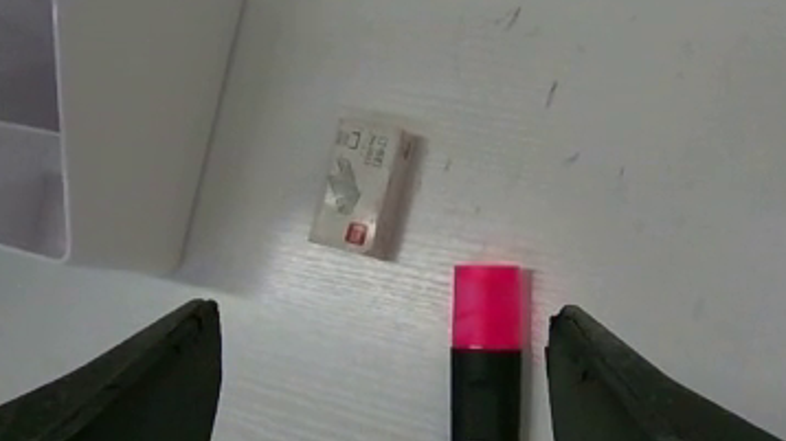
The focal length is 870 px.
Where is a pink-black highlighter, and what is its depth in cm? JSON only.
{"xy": [486, 360], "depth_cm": 32.3}
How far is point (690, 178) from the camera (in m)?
0.323
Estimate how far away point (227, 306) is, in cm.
38.3
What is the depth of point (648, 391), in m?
0.102
